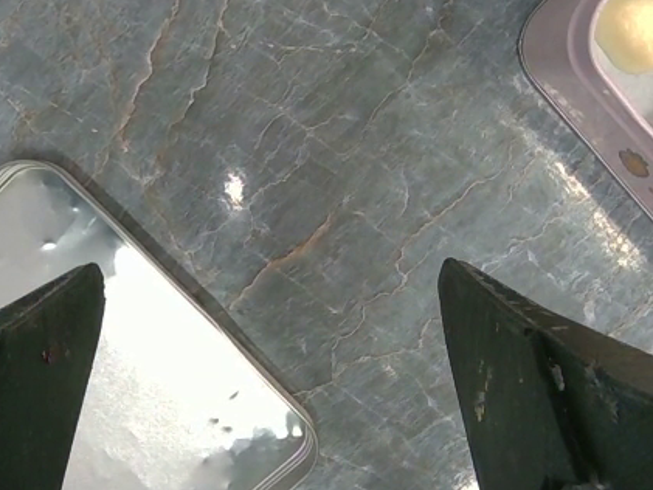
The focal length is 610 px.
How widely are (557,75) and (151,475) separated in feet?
0.786

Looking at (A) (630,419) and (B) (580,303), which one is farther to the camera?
(B) (580,303)

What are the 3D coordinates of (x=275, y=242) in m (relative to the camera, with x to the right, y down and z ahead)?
(-0.022, -0.001, 0.256)

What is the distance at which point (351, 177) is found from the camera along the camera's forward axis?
0.251m

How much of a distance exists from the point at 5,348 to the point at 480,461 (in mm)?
92

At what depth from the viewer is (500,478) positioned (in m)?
0.116

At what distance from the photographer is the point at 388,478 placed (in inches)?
11.33

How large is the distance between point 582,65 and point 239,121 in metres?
0.126

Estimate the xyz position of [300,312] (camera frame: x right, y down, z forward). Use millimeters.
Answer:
(-12, 29, 265)

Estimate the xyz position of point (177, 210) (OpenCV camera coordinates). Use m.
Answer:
(-0.063, -0.015, 0.250)

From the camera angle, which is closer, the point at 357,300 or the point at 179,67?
the point at 179,67

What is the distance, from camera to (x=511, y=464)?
0.362 feet

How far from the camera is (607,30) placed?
9.06 inches

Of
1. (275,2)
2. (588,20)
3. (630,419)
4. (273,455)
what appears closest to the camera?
(630,419)

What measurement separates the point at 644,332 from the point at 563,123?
9.9 centimetres

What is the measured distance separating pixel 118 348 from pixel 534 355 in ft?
0.678

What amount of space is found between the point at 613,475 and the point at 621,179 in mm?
201

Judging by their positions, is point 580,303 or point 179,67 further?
point 580,303

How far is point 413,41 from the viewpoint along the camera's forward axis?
238 mm

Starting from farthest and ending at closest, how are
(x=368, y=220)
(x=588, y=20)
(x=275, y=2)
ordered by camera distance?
(x=368, y=220) > (x=275, y=2) > (x=588, y=20)

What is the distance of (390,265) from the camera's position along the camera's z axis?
26.1 cm

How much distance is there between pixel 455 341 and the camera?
0.142 m

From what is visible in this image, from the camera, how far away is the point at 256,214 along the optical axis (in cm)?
25.3
